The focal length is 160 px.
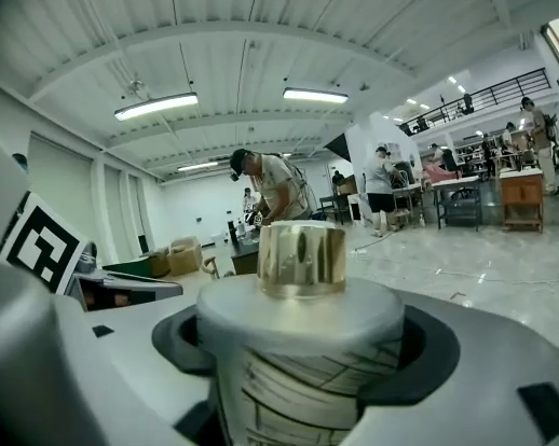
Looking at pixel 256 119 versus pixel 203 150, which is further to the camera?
pixel 203 150

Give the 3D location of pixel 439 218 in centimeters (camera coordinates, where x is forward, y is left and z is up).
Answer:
(193.7, -260.4, 1.5)

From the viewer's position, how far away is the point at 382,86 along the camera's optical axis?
2115 millimetres

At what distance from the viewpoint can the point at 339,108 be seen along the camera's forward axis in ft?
9.89

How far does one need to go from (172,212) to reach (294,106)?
4.67m

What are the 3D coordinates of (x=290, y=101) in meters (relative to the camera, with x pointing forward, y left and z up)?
(2.595, -0.163, 2.290)

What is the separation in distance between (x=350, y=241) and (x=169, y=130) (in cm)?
378.2

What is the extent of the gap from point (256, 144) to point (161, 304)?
14.051 ft

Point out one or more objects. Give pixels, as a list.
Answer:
- gold cap [302,258]
- container [302,365]

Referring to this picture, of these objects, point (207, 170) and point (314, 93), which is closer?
point (314, 93)

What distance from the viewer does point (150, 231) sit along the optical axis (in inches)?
156.39

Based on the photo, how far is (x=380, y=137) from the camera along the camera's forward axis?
10.754ft

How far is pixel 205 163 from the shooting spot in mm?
4379

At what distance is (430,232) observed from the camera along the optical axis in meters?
1.98

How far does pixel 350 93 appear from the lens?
7.883ft

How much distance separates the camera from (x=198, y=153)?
401.1 centimetres

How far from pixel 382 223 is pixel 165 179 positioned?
6163mm

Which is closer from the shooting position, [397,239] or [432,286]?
[432,286]
